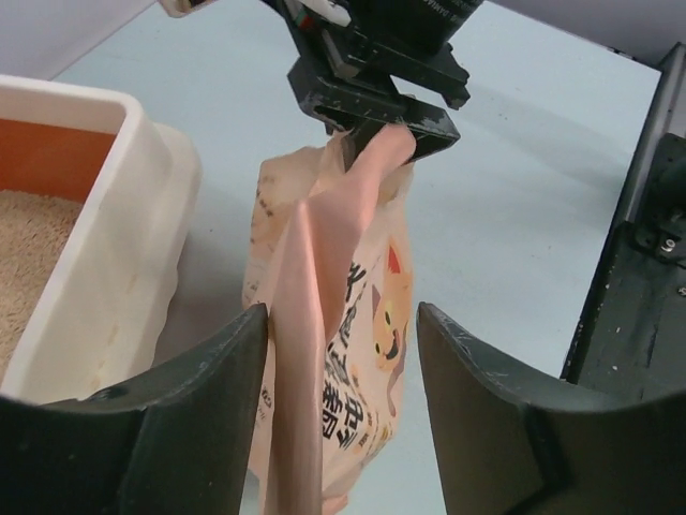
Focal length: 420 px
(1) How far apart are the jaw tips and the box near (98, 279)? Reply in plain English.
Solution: From the fingertips, the distance to the box near (98, 279) comes to 208 millimeters.
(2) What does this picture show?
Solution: A black robotic gripper holds the top of a pinkish plastic bag with printed characters above a pale surface, beside an off-white bin, with two dark gripper fingers in the foreground.
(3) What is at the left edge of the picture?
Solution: It is an off-white plastic bin with an orange-red inner wall and a tan, grainy-looking area inside.
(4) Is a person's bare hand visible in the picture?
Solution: No, there isn't one.
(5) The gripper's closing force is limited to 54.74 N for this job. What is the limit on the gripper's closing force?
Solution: The closing force is limited to 54.74 N.
